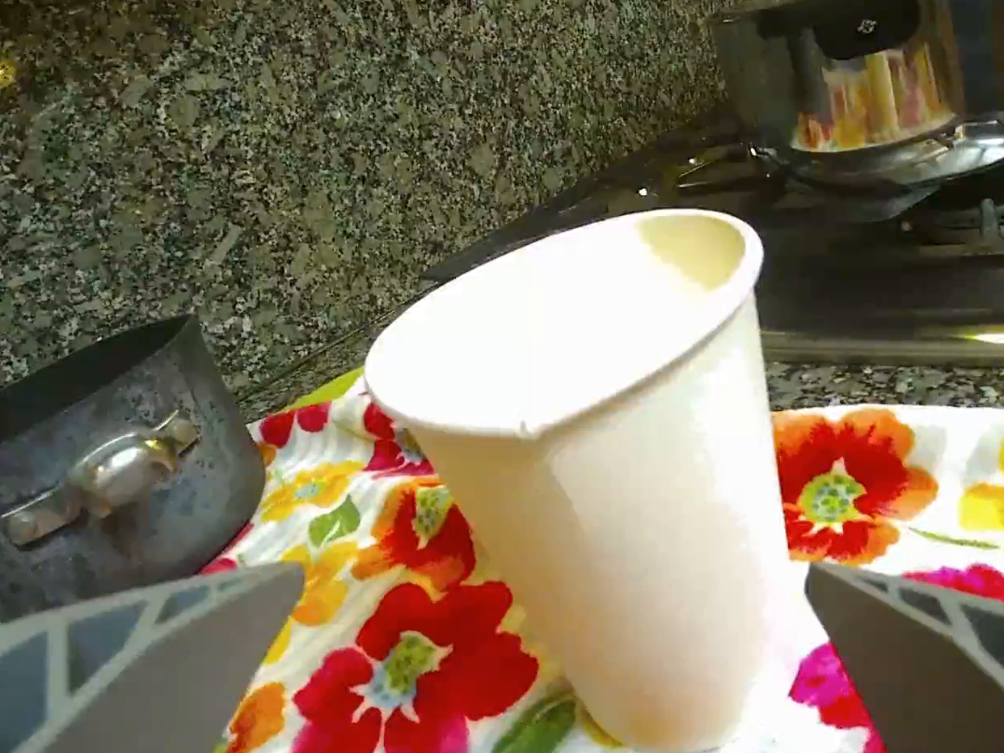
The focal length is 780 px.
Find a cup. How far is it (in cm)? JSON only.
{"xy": [649, 544], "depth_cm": 14.3}
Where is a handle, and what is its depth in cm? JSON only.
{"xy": [138, 461], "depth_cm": 18.8}
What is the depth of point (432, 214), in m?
0.668
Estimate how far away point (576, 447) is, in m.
0.129
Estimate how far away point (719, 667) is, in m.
0.167
